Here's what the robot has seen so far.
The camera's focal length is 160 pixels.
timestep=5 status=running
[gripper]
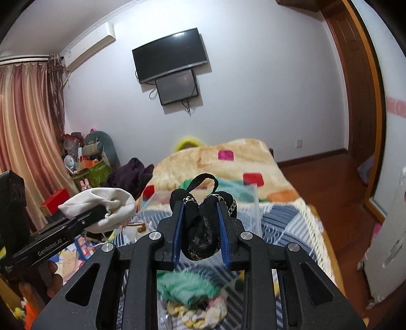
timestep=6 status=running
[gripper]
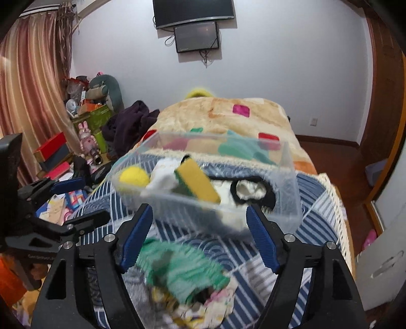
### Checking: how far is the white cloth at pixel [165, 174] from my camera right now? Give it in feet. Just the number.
0.7

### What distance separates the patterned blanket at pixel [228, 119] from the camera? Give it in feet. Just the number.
2.1

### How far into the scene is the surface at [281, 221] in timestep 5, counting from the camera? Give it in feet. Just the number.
0.9

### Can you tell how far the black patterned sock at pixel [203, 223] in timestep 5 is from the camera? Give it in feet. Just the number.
0.4

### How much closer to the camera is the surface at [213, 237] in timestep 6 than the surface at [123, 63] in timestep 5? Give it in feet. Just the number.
3.7

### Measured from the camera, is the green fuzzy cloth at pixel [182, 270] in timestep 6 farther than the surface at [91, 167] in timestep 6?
no

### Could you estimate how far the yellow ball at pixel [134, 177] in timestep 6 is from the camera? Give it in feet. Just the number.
0.7

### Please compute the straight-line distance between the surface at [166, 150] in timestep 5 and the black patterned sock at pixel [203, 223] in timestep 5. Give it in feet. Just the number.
5.4

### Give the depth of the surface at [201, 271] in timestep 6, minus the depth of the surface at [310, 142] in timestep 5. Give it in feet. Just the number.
-4.5

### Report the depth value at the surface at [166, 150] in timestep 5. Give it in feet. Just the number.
5.6

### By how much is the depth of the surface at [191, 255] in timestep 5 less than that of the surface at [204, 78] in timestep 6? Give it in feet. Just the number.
4.0

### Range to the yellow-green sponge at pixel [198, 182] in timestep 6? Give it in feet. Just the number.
0.6

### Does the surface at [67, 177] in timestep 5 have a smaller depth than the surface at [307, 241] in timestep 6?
no

